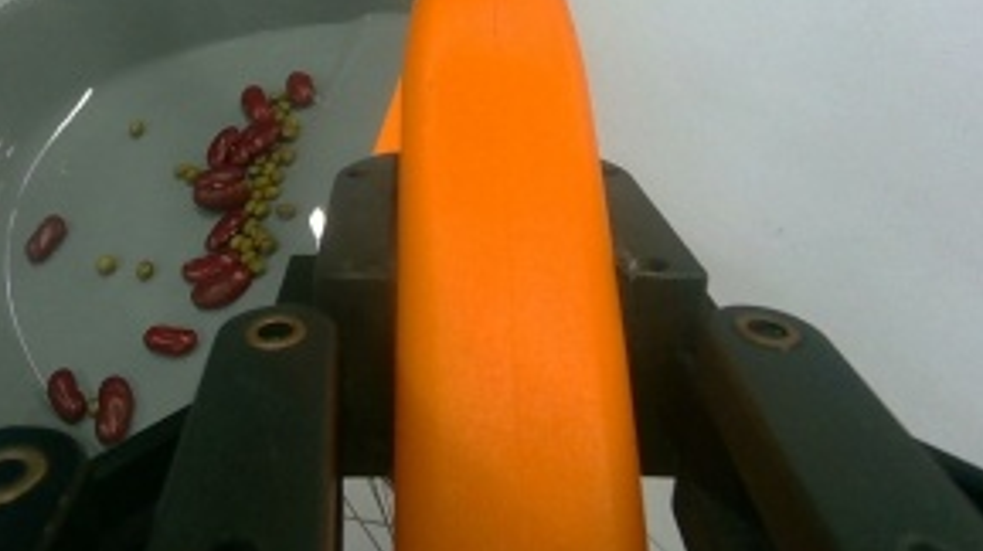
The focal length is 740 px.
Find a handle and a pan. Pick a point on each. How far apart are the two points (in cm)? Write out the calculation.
Handle: at (518, 488), depth ≈ 6.4 cm
Pan: at (134, 45), depth ≈ 26.6 cm
Gap in the image plane ≈ 13.1 cm
Depth gap = 26.6 − 6.4 = 20.2 cm
Straight-line distance = √(gap in the image plane² + depth gap²) = √(13.1² + 20.2²) = 24.1 cm
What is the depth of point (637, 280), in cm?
7.6
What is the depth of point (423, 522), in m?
0.064
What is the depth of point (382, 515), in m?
0.173
